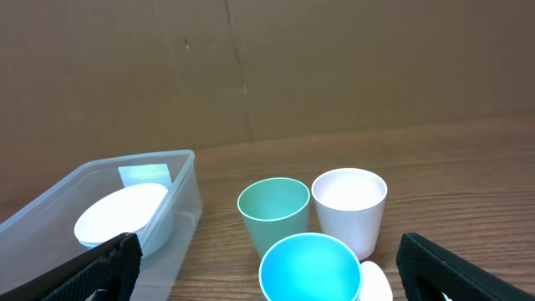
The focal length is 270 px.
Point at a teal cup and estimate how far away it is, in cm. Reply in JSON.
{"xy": [273, 200], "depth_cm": 33.1}
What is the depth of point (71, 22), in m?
0.555
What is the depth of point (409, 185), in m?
0.404
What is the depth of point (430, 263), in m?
0.076
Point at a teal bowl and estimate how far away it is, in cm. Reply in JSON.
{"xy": [309, 271], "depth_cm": 24.2}
